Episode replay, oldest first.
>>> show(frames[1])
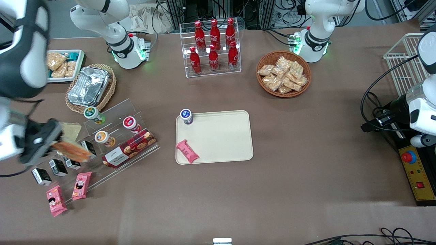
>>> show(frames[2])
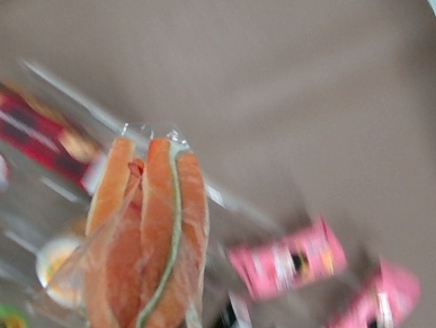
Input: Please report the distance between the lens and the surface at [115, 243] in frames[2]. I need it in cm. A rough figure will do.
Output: 14
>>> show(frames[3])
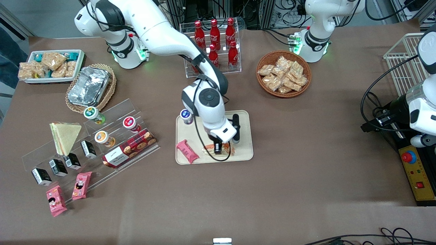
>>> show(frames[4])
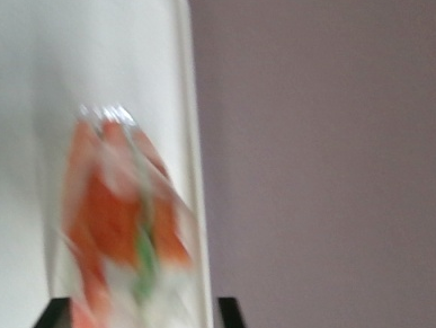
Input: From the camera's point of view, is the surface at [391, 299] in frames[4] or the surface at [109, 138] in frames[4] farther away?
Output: surface at [391, 299] in frames[4]
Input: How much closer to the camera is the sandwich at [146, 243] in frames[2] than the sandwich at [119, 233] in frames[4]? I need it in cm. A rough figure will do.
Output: 5
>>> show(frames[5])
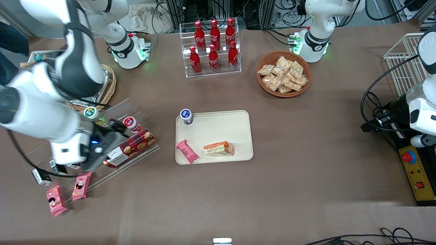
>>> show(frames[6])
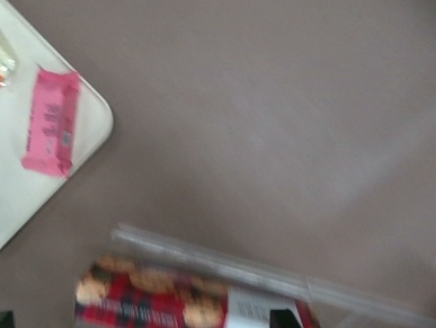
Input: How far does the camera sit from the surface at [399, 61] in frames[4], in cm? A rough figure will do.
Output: 29
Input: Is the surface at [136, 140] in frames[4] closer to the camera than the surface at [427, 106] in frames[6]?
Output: yep
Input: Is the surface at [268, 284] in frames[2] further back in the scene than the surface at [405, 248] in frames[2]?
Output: nope
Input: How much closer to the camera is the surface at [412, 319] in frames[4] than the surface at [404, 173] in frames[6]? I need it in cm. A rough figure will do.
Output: 20
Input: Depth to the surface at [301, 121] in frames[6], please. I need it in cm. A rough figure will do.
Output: 51
